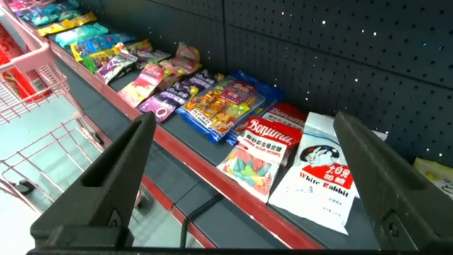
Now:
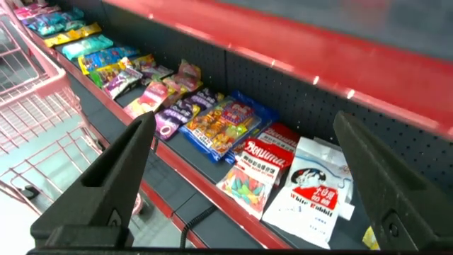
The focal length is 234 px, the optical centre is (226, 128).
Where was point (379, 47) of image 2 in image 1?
out of view
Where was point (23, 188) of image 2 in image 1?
[17, 183]
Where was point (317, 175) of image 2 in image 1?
[329, 152]
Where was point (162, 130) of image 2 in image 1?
[158, 112]
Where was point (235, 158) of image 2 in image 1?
[237, 139]
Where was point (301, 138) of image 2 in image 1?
[310, 114]
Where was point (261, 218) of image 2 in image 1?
[267, 201]
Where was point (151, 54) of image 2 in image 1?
[148, 40]
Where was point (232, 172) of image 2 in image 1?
[234, 152]
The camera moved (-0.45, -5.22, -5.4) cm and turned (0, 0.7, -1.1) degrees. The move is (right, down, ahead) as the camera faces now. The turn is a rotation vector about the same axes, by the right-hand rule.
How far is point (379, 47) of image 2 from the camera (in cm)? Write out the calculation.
Match in image 1: out of view, so can't triangulate
Depth by eye ≈ 16.3 cm
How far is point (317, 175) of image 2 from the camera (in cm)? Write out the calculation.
Match in image 1: (329, 152)
Lens distortion: small
Corrected for the turn = (329, 152) rotated by (0, -0.7, 1.1) degrees = (325, 154)
Parallax in y = 154 - 175 = -21 px
Pixels from centre = 154 - 128 = 26 px
Depth = (focal length * move down - pixels from centre * move ahead) / parallax = (234 * (-5.22) - 26 * (-5.4)) / (-21) = (-1221.48 - (-140.4)) / (-21) = -1081.08 / (-21) = 51.5 cm
